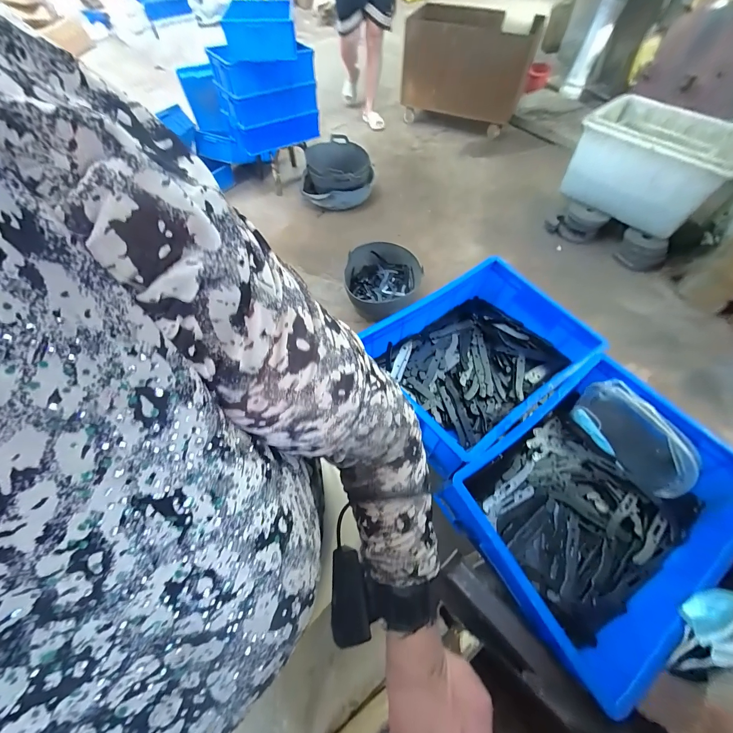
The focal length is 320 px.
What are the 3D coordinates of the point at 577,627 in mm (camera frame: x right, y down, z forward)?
(306, 379, 464)

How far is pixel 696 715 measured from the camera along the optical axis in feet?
0.951

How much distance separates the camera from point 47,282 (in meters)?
0.096

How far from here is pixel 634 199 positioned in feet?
5.593

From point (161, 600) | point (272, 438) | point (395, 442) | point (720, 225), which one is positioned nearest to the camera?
point (161, 600)

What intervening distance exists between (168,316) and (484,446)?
483 mm

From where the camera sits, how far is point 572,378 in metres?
0.582

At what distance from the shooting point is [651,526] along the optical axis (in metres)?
0.523

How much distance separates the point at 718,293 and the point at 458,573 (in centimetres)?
198.5

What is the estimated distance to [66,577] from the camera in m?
0.119

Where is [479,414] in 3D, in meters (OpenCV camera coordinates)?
(0.229, 0.098, 0.652)

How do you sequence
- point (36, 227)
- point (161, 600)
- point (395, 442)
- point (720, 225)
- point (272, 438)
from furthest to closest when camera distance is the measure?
point (720, 225), point (395, 442), point (272, 438), point (161, 600), point (36, 227)

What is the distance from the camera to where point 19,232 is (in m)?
0.091

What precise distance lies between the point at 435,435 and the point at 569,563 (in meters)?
0.291

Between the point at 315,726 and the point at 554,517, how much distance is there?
0.442m

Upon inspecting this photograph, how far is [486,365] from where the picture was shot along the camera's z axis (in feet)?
2.290

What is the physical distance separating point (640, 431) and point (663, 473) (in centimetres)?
7.5

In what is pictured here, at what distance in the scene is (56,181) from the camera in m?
0.091

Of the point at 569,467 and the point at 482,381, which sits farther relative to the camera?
the point at 482,381

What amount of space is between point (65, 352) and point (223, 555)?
0.110 meters

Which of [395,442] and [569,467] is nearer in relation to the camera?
[395,442]

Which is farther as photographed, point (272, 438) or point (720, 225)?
point (720, 225)

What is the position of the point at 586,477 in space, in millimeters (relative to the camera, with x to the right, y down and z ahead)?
(391, 197, 569)
